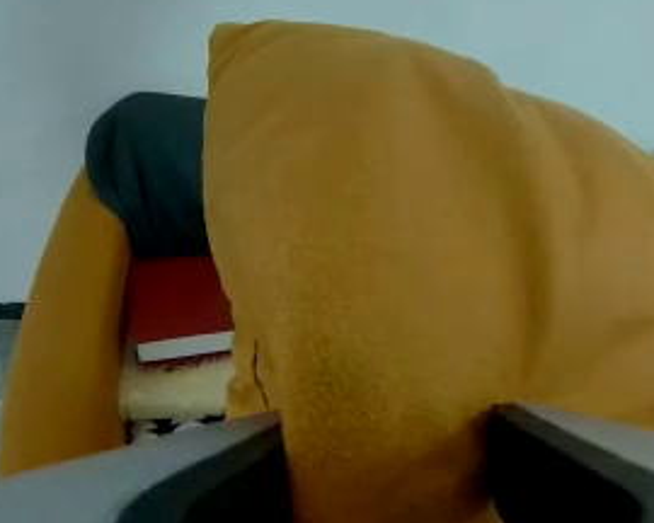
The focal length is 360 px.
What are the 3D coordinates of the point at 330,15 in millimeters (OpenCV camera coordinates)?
(-8, -349, 461)

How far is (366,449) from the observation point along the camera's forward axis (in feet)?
0.31

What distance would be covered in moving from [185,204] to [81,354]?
0.26 m

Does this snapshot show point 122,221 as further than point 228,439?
Yes

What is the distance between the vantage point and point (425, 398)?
3.79 inches

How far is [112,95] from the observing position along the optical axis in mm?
486

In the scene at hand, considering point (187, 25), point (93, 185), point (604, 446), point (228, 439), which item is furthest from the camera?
point (93, 185)

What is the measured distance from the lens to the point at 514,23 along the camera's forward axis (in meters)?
0.49

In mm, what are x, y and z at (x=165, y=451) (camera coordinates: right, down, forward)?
(-40, 45, 83)

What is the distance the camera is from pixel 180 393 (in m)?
0.48

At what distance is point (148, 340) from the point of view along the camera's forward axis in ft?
1.52

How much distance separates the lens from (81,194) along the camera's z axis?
0.50 m

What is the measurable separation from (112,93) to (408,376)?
0.58 meters

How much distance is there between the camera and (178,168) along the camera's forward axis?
0.52 metres

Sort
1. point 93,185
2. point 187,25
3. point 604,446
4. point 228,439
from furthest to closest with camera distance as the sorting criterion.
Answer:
point 93,185
point 187,25
point 228,439
point 604,446

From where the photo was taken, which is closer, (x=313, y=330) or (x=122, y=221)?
(x=313, y=330)

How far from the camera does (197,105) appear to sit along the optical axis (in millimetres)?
512

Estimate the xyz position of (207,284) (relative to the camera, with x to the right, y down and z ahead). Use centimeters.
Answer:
(-17.8, 3.5, 54.9)

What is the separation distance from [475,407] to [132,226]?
55.1 cm

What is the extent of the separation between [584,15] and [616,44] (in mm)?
131

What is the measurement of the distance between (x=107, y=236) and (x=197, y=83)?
0.25 meters

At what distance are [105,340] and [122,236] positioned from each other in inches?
6.20
